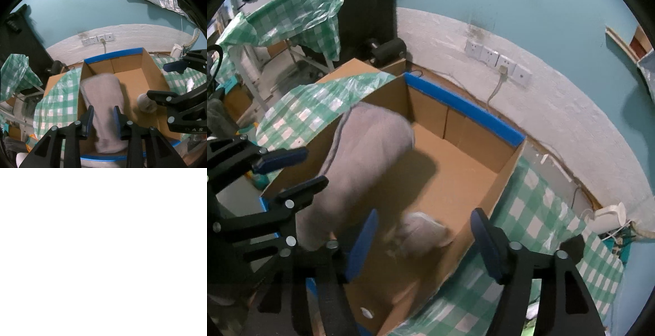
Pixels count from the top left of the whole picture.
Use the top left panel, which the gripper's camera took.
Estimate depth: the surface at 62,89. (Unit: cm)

36.9 centimeters

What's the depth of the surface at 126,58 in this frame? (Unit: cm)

27.7 centimeters

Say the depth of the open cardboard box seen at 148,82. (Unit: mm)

265 millimeters

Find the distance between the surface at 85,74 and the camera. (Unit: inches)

10.6 inches

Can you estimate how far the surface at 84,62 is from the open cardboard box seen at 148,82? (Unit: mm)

253 millimeters

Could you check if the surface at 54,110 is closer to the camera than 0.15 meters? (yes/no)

No

